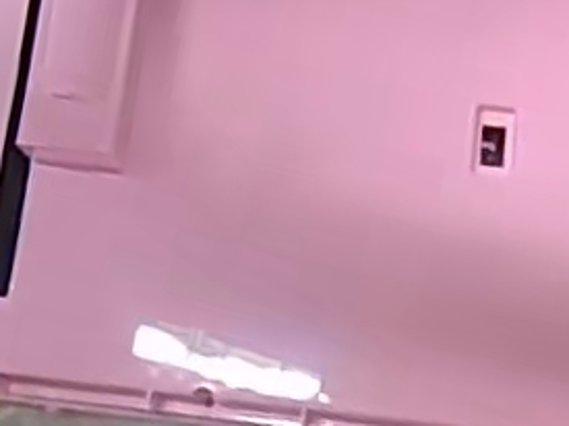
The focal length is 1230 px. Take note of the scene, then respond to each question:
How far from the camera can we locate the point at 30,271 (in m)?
0.277

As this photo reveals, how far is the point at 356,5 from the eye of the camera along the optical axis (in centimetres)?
29.4

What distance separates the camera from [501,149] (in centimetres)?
28.2

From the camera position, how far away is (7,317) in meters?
0.277

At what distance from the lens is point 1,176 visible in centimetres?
28.4

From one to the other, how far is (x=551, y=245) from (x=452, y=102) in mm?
40

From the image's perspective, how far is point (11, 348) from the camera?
10.86 inches

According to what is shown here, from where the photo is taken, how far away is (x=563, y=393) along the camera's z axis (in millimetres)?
267

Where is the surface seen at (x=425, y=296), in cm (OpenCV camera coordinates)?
(3.1, 1.8, 26.7)

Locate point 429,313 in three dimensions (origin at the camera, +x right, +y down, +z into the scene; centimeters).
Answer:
(3.1, 2.2, 26.6)

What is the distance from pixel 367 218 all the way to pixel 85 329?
6.7cm

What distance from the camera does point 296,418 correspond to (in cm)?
27.1

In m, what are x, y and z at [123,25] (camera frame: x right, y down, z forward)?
(-0.036, -0.042, 0.277)

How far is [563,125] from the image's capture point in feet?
0.937
